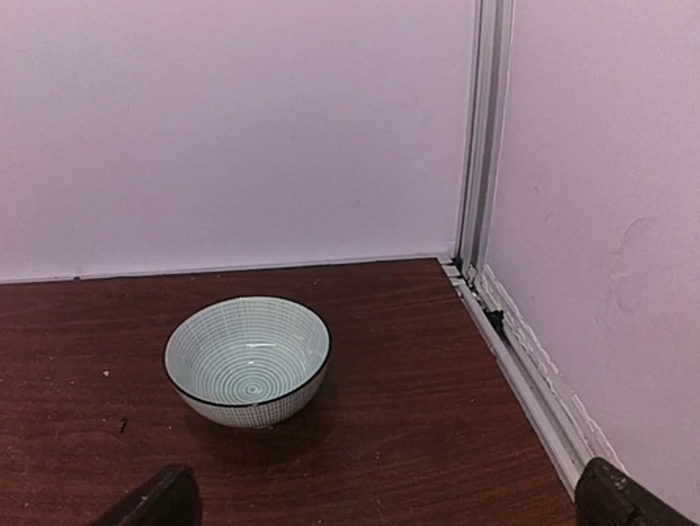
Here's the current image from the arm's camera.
For this image, determine the depth of the spot at column 479, row 223. Answer: ~48.2 centimetres
The striped bowl at column 247, row 360 vs the spot at column 494, row 177: is the first one nearer the camera? (yes/no) Answer: yes
From the camera's point of view, is the spot at column 66, row 5 more than 56 centimetres away? (yes/no) Answer: no
30 centimetres: is the spot at column 279, row 41 farther than that from the camera? (yes/no) Answer: yes
